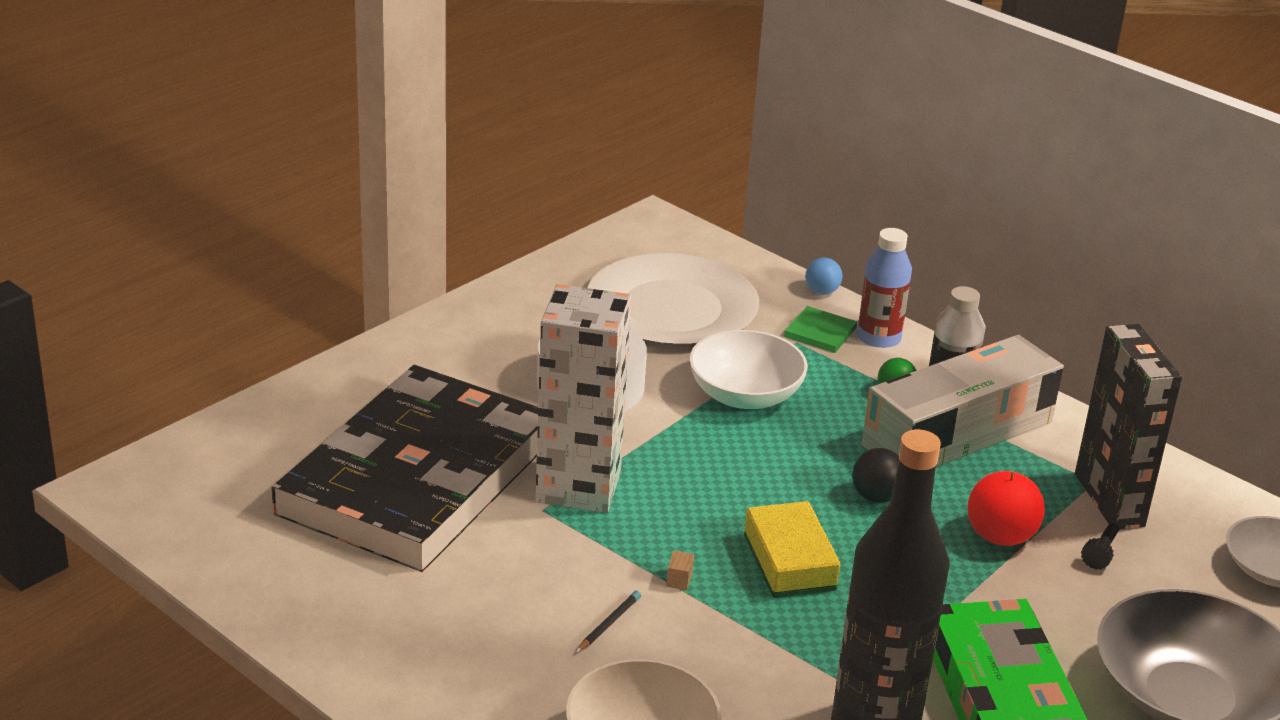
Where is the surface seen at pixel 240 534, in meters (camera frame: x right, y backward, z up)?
(-0.377, -1.847, -0.165)

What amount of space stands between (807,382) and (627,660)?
21.25 inches

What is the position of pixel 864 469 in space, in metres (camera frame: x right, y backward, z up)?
(0.219, -1.913, -0.107)

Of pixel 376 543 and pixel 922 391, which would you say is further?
pixel 922 391

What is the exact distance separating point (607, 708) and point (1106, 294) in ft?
3.054

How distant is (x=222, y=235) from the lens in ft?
12.916

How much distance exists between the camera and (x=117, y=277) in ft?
12.407

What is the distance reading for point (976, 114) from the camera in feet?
7.616

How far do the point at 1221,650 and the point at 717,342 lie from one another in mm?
629

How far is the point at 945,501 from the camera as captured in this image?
76.69 inches

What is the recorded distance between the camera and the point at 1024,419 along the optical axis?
6.701 ft

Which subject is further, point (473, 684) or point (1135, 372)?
point (1135, 372)

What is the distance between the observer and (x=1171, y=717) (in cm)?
164.0

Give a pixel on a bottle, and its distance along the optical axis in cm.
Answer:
(895, 598), 154.8 cm

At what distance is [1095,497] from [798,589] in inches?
13.67

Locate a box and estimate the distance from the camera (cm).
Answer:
(967, 399), 197.1 cm

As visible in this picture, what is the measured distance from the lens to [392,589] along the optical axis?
179.2 cm

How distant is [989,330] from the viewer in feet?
7.983
